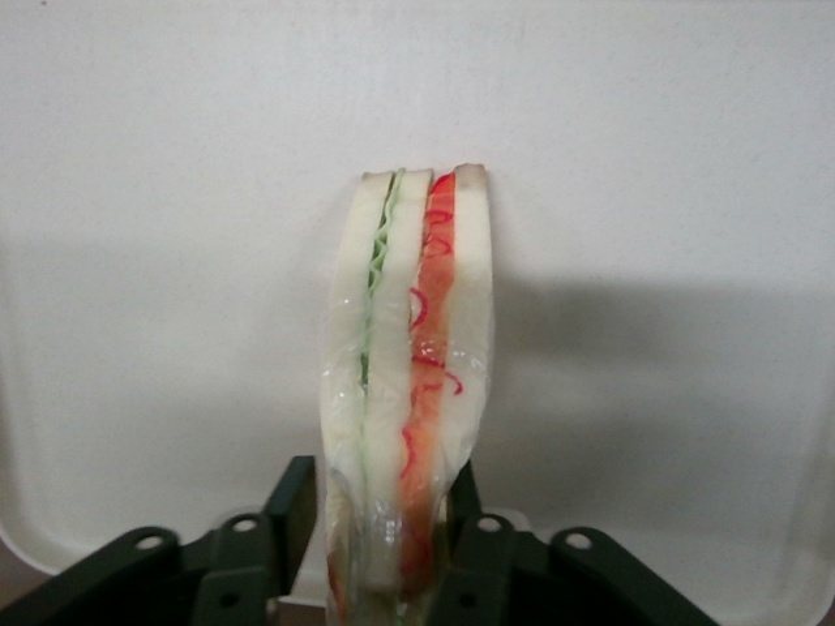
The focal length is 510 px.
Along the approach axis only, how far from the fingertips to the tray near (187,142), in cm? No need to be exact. 5 cm in the pointing direction.
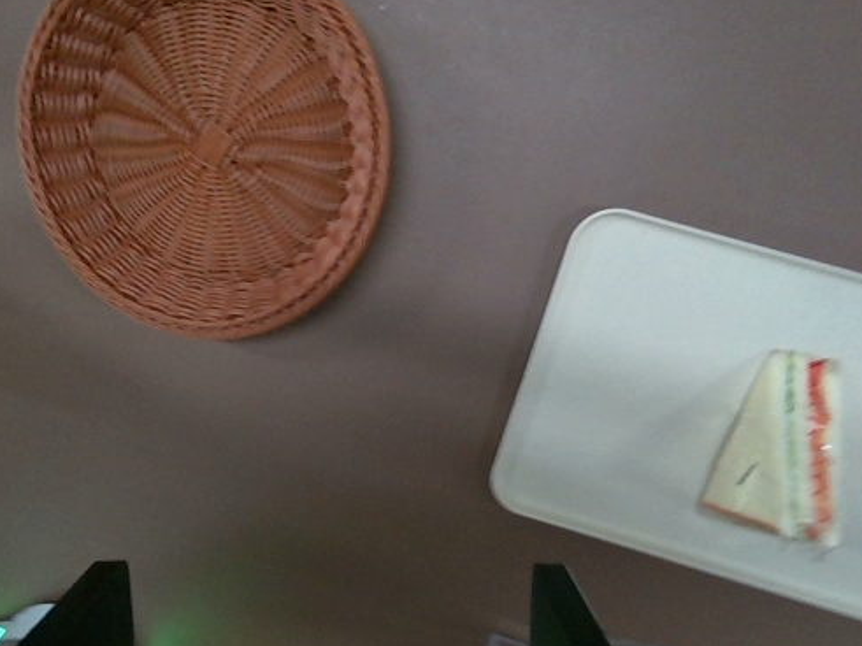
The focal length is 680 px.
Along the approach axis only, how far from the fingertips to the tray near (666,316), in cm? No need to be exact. 37 cm in the pointing direction.
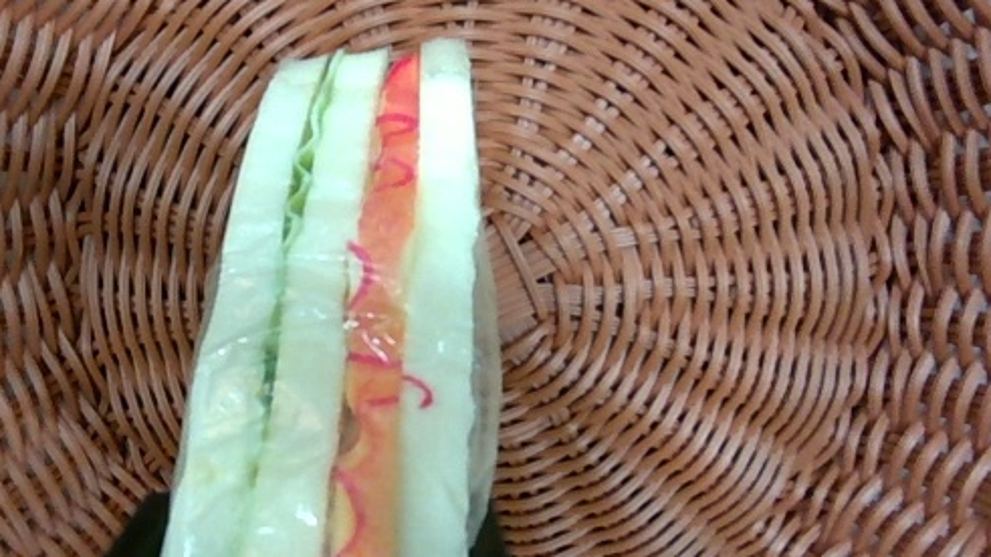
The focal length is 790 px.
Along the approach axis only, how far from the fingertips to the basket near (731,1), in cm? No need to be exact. 5 cm in the pointing direction.
